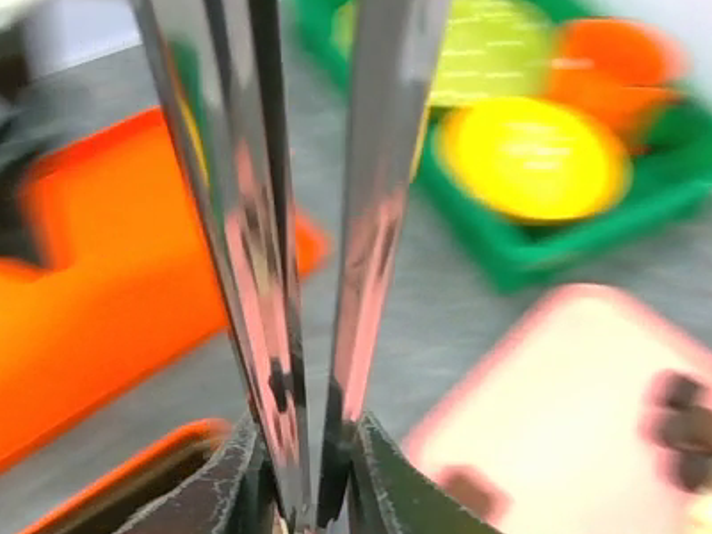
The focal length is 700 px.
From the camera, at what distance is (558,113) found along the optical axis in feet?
1.814

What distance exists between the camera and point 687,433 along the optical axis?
43.6 cm

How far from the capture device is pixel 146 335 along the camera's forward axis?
452 mm

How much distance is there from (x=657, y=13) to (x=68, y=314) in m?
0.538

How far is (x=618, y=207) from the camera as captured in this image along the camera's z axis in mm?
563

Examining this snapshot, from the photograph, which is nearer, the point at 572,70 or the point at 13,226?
the point at 13,226

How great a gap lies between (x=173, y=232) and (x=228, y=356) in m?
0.116

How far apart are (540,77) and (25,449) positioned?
521 mm

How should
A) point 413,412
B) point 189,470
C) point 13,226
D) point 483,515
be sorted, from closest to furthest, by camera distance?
point 13,226
point 189,470
point 483,515
point 413,412

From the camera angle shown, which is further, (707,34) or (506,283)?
(707,34)

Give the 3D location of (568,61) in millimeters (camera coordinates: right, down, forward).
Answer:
(161, -155, 552)

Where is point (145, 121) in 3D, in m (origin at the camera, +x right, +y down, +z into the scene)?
(-0.172, -0.118, 0.570)

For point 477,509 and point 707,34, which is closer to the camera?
point 477,509

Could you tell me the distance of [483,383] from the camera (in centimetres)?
45.6

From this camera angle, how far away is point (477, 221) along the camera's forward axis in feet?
1.549

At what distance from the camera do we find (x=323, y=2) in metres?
0.667

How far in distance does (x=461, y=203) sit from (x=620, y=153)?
184 mm

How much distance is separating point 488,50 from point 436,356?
1.108 feet

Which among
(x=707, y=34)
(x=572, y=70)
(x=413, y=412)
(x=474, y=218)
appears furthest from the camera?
(x=707, y=34)

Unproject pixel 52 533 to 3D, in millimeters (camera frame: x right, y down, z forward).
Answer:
(-148, 130, 322)

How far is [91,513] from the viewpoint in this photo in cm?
33.3

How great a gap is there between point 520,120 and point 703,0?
0.186 meters

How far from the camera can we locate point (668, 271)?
21.37 inches
